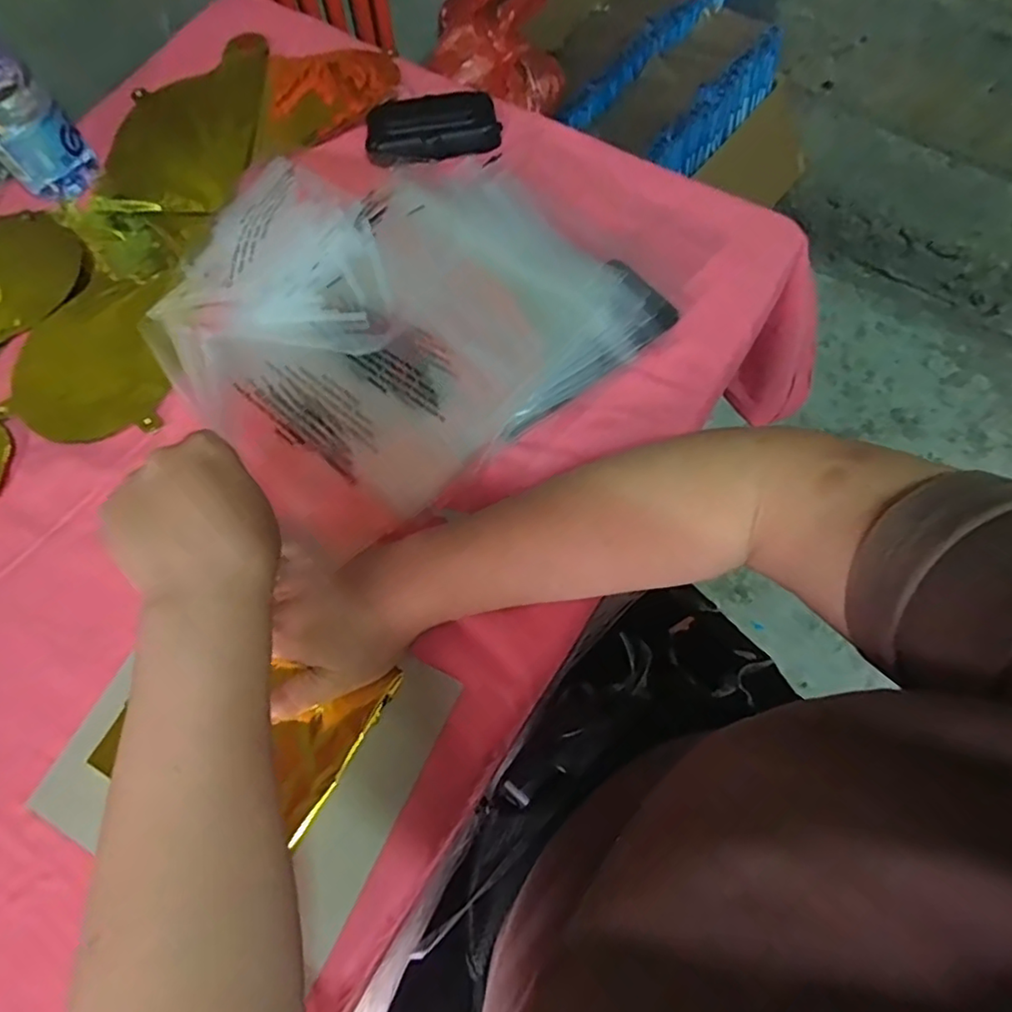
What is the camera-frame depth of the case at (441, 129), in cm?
48.7
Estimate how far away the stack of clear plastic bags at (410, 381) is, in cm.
42.3
